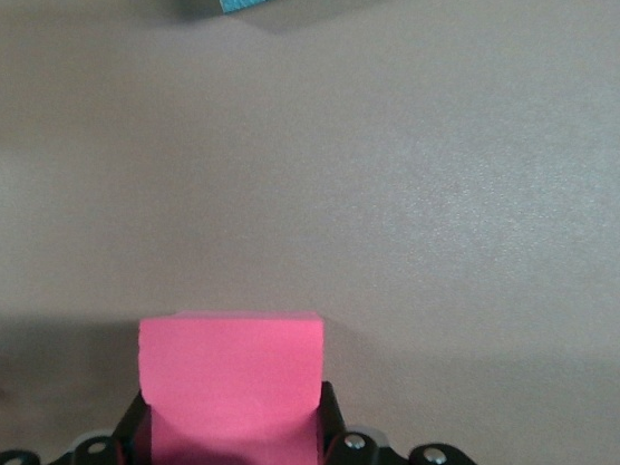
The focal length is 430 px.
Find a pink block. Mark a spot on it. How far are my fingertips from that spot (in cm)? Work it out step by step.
Where the fingertips would meet: pixel (237, 402), depth ~ 16.4 cm
Pink block: pixel (230, 381), depth ~ 13.2 cm
Forward = object depth - fingertip depth = 13.2 - 16.4 = -3.2 cm
Right of the fingertips ~ 0.0 cm
Down from the fingertips ~ -1.8 cm
Distance = sqrt(forward**2 + right**2 + down**2) = sqrt((-3.2)**2 + 0.0**2 + (-1.8)**2) = 3.7 cm
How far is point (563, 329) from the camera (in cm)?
18.7
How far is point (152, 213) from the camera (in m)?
0.202
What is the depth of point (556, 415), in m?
0.185
